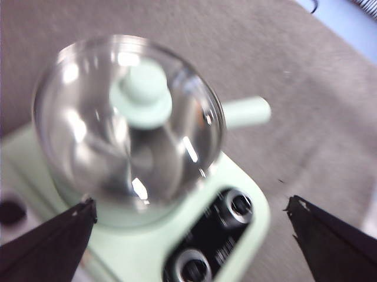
Q: What's the sideways correction so the jaws line up with the lid near x=142, y=94?
A: I'd say 0.037 meters left.
Q: The lid near x=142, y=94 — how far ahead of the fingertips along the approach axis?
A: Approximately 0.087 meters.
